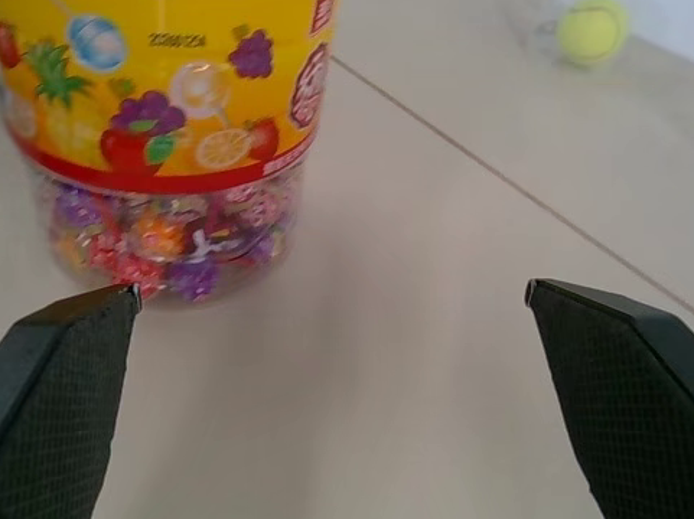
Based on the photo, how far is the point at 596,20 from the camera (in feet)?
1.560

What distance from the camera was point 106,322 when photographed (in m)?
0.082

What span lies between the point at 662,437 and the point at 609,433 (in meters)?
0.011

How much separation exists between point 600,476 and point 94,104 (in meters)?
0.155

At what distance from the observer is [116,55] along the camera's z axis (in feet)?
0.493

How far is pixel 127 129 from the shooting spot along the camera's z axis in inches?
6.54

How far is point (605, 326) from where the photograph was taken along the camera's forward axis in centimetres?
8.1

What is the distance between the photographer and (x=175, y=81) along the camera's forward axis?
0.158 metres

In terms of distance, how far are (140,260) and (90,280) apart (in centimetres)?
2.8

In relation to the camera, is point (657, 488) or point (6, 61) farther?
point (6, 61)

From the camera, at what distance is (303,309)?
238 mm

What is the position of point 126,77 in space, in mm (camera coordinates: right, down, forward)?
(-62, -51, 155)

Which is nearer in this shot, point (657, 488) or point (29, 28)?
point (657, 488)

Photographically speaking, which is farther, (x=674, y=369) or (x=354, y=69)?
(x=354, y=69)

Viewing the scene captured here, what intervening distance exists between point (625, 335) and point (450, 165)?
27.8 centimetres

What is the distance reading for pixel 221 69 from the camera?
0.160 meters

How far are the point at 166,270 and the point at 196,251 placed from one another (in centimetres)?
1.4

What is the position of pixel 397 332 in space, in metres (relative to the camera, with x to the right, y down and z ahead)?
(0.020, 0.030, 0.234)

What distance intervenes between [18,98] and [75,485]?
142 mm

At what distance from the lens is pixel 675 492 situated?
0.220 ft

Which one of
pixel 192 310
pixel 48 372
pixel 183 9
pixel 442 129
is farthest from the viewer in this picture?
pixel 442 129

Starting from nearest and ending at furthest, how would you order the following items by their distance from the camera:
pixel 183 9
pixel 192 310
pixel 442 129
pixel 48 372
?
pixel 48 372, pixel 183 9, pixel 192 310, pixel 442 129

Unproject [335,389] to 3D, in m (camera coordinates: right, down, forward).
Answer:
(-0.005, 0.048, 0.210)
